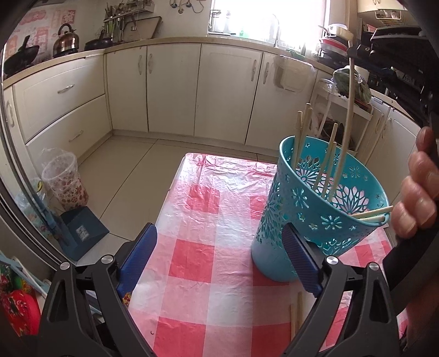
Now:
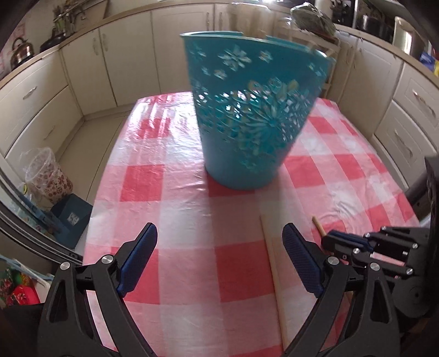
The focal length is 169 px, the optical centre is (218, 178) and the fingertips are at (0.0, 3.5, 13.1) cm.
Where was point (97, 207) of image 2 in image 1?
[144, 275]
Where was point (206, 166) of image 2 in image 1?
[252, 256]
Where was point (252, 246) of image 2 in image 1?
[280, 327]
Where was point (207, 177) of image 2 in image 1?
[253, 266]
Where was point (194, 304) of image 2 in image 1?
out of view
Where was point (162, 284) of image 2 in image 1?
[206, 352]
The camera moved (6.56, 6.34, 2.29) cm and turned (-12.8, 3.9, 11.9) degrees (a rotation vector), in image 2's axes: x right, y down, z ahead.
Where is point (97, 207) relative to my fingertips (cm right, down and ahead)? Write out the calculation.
In image 1: (144, 275)
Lens distortion: too large to triangulate
Depth: about 16.9 cm
Right of the camera: about -14.9 cm
Down from the camera: about 3.6 cm
From the fingertips = (right, down, depth) - fingertips = (-14.9, 3.6, 16.9) - (0.0, 3.5, 13.1) = (-14.9, 0.1, 3.8) cm
Would closing now pinch that exact spot? no
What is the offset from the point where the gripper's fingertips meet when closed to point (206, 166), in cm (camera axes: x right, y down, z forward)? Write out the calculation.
In image 1: (252, 256)
Lens distortion: too large to triangulate
Depth: about 20.8 cm
Right of the camera = (x - centre x) * depth / focal length = (206 - 218) * 20.8 / 169 = -1.5 cm
Down from the camera = (y - centre y) * depth / focal length = (166 - 178) * 20.8 / 169 = -1.5 cm
From the fingertips = (right, down, depth) - fingertips = (-1.5, -1.5, 20.8) - (0.0, 3.5, 13.1) = (-1.5, -5.0, 7.7) cm
Would closing now pinch that exact spot? no
